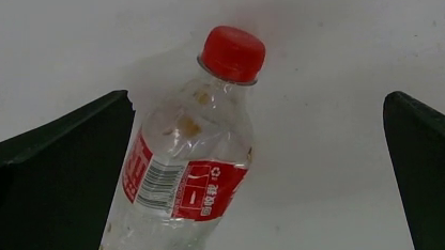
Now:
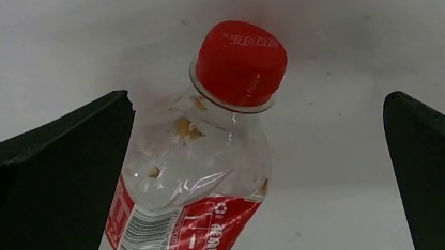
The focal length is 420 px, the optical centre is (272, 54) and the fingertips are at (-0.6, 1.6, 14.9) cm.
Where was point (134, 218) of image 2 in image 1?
[151, 167]
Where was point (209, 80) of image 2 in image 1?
[210, 61]
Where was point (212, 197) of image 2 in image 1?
[210, 161]
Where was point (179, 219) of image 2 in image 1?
[183, 175]
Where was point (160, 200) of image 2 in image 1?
[172, 151]
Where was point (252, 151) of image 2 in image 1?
[241, 120]
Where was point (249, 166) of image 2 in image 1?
[239, 131]
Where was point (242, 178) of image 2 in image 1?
[233, 142]
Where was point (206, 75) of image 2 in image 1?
[208, 58]
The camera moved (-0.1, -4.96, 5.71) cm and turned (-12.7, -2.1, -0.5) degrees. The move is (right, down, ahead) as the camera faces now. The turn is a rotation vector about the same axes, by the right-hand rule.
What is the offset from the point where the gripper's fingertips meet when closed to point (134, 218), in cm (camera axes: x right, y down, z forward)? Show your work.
In image 1: (151, 167)
Lens distortion: small
Without the rotation = (151, 167) rotated by (12.7, 2.1, 0.5) degrees = (171, 70)
Disparity in y = 70 − 218 = -148 px
Pixels from centre = 70 − 54 = 16 px
Depth = (focal length × move down − pixels from centre × move ahead) ÷ disparity = (420 × (-4.96) − 16 × 5.71) ÷ (-148) = (-2083.2 − 91.36) ÷ (-148) = -2174.56 ÷ (-148) = 14.7 cm
Right of the camera = (x − centre x) × depth ÷ focal length = (134 − 272) × 14.7 ÷ 420 = -4.8 cm
Down from the camera = (y − centre y) × depth ÷ focal length = (218 − 54) × 14.7 ÷ 420 = 5.7 cm
Offset = (right, down, depth) − fingertips = (-4.8, 5.7, 14.7) − (-0.6, 1.6, 14.9) = (-4.2, 4.1, -0.2) cm
If I closed now, would that point be between the fingertips? no
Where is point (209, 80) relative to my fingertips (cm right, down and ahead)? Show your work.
In image 1: (210, 61)
Lens distortion: small
Without the rotation = (210, 61) rotated by (12.7, 2.1, 0.5) degrees = (225, -34)
Disparity in y = -34 − 80 = -114 px
Pixels from centre = -34 − 54 = -88 px
Depth = (focal length × move down − pixels from centre × move ahead) ÷ disparity = (420 × (-4.96) − (-88) × 5.71) ÷ (-114) = (-2083.2 − (-502.48)) ÷ (-114) = -1580.72 ÷ (-114) = 13.9 cm
Right of the camera = (x − centre x) × depth ÷ focal length = (209 − 272) × 13.9 ÷ 420 = -2.1 cm
Down from the camera = (y − centre y) × depth ÷ focal length = (80 − 54) × 13.9 ÷ 420 = 0.9 cm
Offset = (right, down, depth) − fingertips = (-2.1, 0.9, 13.9) − (-0.6, 1.6, 14.9) = (-1.5, -0.7, -1.0) cm
If I closed now, would that point be between the fingertips? maybe
